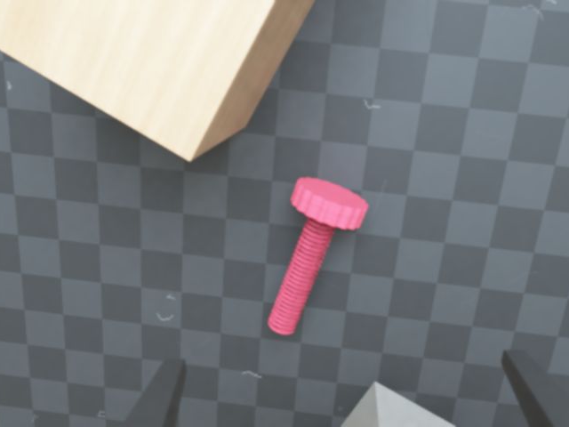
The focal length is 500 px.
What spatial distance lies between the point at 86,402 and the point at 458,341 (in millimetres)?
151

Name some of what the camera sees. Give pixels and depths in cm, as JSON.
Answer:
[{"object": "bolt", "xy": [313, 244], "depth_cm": 16.0}]

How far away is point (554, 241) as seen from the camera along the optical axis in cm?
16.6

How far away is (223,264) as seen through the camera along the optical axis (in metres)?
0.183

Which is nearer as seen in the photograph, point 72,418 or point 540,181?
point 540,181

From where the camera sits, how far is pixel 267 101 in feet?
0.539

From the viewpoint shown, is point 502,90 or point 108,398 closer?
point 502,90

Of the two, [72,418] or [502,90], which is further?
[72,418]

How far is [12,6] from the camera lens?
0.104 metres

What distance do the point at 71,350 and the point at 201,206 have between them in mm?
83

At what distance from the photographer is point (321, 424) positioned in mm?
199

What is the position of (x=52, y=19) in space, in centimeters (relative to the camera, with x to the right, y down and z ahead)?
(-4.7, -4.0, 10.4)

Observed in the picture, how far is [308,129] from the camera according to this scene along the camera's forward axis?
0.542 feet

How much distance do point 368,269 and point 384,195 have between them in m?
0.028

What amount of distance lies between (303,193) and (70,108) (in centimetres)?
8.7

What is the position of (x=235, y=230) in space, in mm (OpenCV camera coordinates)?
(-17, 6, 179)

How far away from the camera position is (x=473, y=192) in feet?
0.540

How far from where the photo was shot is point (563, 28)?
0.147m
